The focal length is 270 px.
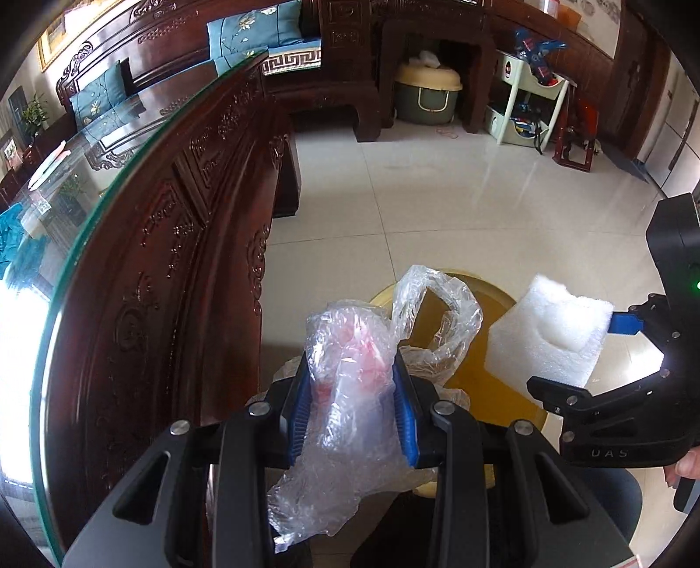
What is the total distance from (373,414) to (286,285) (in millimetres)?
593

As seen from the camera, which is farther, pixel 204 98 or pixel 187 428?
pixel 204 98

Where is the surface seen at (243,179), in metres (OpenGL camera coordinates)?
(-0.155, 0.161, -0.339)

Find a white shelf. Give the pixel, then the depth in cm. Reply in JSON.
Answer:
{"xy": [530, 109], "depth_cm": 94.7}

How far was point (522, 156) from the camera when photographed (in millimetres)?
1038

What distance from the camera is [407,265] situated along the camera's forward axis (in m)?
0.687

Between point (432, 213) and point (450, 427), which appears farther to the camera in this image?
point (432, 213)

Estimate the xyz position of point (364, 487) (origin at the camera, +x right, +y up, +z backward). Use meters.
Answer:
(0.006, -0.084, -0.093)

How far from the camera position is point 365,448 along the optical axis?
95 mm

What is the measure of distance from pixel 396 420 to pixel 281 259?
2.151ft

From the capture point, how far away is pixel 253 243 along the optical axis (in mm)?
334

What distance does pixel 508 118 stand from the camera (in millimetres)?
950

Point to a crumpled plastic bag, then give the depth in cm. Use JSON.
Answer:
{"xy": [350, 385], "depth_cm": 10.1}

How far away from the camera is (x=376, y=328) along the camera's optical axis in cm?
11.4

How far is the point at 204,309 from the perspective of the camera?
0.221 metres

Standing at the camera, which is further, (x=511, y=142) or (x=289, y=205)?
(x=511, y=142)

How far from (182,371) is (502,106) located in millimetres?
1533

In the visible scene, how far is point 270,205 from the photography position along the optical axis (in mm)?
409

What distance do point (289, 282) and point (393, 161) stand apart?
63.7 centimetres

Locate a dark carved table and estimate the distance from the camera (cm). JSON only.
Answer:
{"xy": [174, 271], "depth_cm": 19.4}
